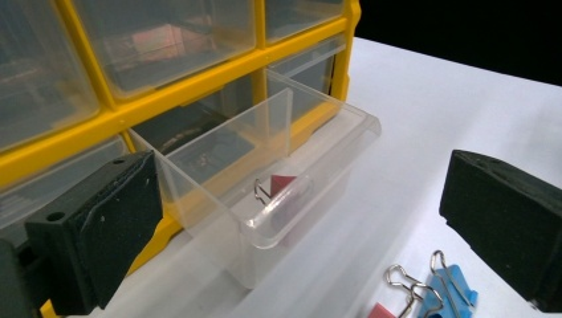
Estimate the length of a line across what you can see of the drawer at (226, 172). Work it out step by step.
True size ~ 13.4 cm
Edge pixels: (181, 224), (304, 84)
Size in the image = sqrt((304 - 181)**2 + (224 - 84)**2) = 186 px
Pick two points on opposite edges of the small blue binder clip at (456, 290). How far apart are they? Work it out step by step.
True size ~ 3.2 cm
Edge pixels: (428, 283), (475, 295)
Size in the image = sqrt((475 - 428)**2 + (295 - 283)**2) = 49 px
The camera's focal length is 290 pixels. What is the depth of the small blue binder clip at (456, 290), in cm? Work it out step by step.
Distance = focal length * true size / size in the image = 290 * 3.2 / 49 = 18.9 cm
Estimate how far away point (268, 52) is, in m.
0.23
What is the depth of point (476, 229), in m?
0.08
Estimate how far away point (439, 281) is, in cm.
19.1
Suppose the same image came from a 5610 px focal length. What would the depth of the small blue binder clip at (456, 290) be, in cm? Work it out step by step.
Distance = focal length * true size / size in the image = 5610 * 3.2 / 49 = 366.4 cm
